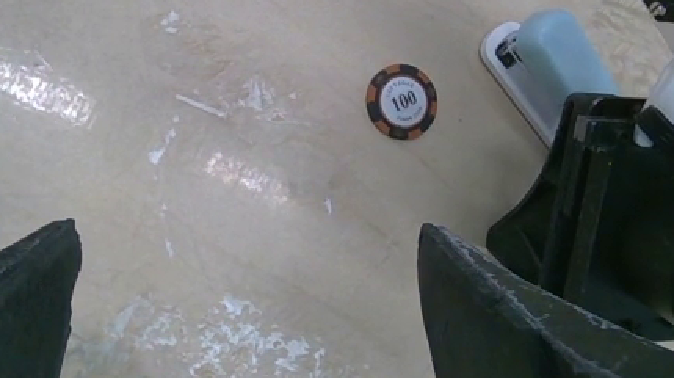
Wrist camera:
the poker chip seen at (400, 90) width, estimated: 3.9 cm
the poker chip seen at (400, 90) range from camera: 35.6 cm
